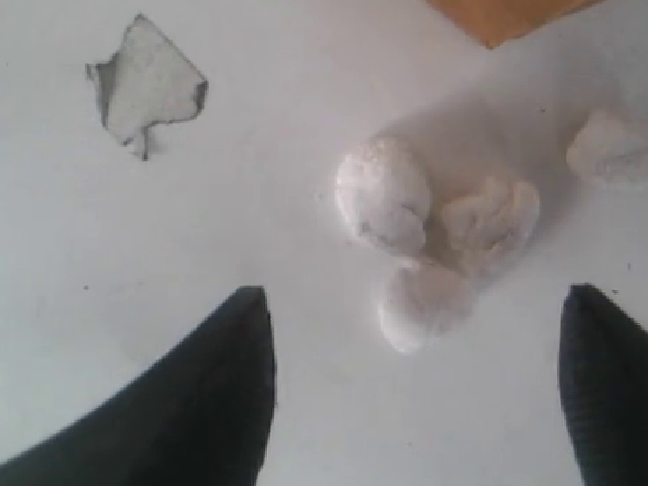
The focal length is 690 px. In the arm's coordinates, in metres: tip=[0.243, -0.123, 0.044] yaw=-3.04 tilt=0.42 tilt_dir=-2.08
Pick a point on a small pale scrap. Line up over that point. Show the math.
Small pale scrap: pixel (148, 87)
Where the gripper would land: (382, 298)
Error right in the image ≈ -0.047 m
Error up in the image ≈ 0.045 m
Image right, in the arm's axes = (cos(yaw), sin(yaw)) = (cos(-3.04), sin(-3.04)) = (-0.995, -0.101)
Image up, in the arm's axes = (-sin(yaw), cos(yaw)) = (0.101, -0.995)
Move = error right × image right + error up × image up = -0.047 × (-0.995, -0.101) + 0.045 × (0.101, -0.995) = (0.051, -0.040) m
New position = tip + move = (0.243, -0.123) + (0.051, -0.040) = (0.294, -0.163) m
Distance to move = √(0.051² + (-0.040)²) = 0.065 m
Lined up already (within 0.02 m)? 0.065 ≥ 0.02, so no
